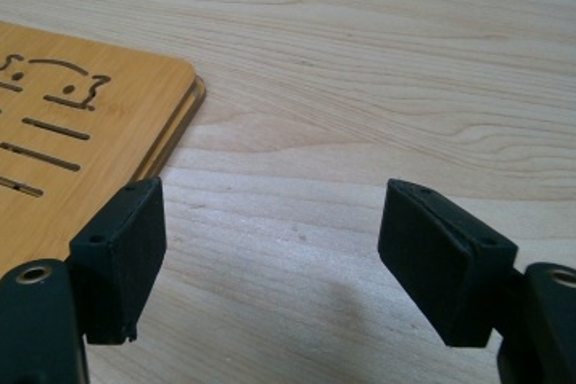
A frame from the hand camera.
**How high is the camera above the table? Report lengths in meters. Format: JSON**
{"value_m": 0.124}

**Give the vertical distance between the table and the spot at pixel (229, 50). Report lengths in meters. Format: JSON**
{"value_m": 0.000}

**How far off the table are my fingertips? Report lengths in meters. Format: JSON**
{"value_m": 0.023}

